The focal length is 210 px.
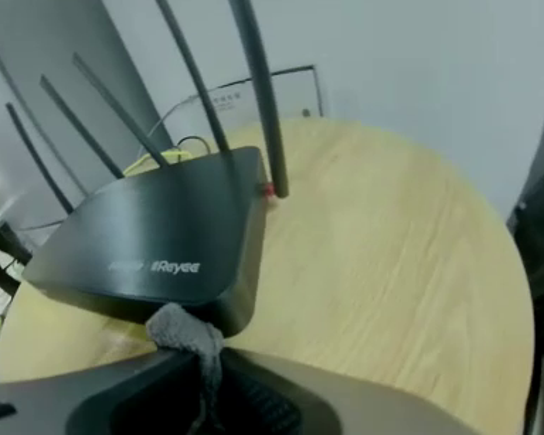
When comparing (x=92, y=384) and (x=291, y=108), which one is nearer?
(x=92, y=384)

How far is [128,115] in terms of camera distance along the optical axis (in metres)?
0.208

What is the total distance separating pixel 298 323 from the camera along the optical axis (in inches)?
4.68

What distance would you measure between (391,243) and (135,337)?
0.649 ft

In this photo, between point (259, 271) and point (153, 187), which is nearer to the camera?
point (259, 271)

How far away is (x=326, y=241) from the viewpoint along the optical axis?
0.165 m

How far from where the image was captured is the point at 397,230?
0.163 meters

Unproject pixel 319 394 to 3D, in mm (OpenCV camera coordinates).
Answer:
(20, 60, 62)

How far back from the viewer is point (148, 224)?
14.2 cm

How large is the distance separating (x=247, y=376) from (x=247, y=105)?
0.480m

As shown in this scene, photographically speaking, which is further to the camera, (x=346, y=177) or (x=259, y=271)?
(x=346, y=177)

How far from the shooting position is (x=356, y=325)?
0.114 metres

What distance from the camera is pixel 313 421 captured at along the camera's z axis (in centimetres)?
4.7

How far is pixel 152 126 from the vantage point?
682mm

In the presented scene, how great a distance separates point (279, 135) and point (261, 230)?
0.071m

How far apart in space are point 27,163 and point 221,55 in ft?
1.580

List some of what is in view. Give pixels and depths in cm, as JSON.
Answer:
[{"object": "grey cloth", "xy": [183, 335], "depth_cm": 8.9}]

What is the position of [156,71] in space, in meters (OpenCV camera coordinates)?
(-0.260, -0.372, 0.425)
